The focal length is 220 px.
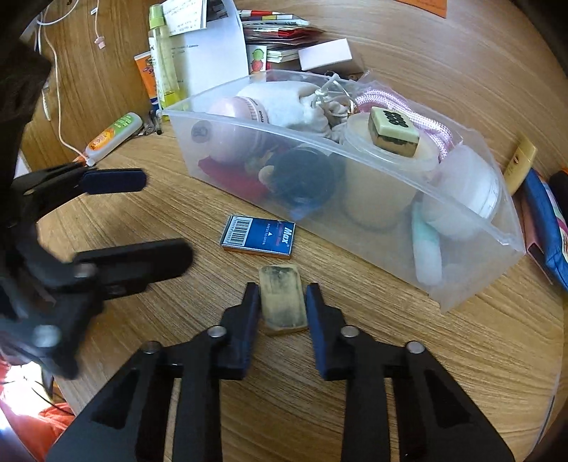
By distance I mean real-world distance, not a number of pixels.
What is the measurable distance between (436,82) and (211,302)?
0.382 m

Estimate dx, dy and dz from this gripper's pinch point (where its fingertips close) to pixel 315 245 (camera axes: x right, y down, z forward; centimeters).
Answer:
(2.3, -3.0, 2.3)

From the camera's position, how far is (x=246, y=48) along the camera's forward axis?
210 millimetres

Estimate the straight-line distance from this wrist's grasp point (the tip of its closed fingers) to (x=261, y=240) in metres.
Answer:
0.040

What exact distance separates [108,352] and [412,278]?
0.697ft

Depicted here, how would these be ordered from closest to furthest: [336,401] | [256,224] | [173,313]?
[336,401], [173,313], [256,224]

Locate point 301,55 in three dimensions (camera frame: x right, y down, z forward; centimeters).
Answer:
(2.8, -24.2, 22.1)

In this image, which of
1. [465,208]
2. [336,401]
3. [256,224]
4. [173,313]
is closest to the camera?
[465,208]

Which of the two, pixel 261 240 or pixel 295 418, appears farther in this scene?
pixel 261 240

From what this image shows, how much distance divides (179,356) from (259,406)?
58 millimetres

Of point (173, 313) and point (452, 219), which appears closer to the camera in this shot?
point (452, 219)

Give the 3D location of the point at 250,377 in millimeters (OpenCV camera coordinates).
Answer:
(-16, 76, 100)

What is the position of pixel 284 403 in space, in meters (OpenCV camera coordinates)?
(0.002, 0.088, 0.091)

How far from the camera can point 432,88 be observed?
0.679 feet

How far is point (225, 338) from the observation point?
2.91 inches

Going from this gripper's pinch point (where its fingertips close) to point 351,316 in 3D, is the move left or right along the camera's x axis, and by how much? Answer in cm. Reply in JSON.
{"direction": "right", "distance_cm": 4.1}

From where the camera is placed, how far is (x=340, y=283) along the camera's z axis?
0.134m

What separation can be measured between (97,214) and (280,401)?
0.794 feet

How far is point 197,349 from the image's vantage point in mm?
66

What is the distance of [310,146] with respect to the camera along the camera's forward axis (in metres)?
0.099

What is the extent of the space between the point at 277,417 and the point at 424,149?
18.1cm

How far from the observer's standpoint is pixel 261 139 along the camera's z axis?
112 millimetres

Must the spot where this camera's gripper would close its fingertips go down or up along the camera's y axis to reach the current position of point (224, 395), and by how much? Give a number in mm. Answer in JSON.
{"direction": "down", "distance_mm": 50}

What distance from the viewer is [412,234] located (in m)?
0.100

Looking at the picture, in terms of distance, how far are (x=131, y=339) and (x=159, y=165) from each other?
7.57 inches

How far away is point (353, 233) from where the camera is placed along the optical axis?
0.129 meters
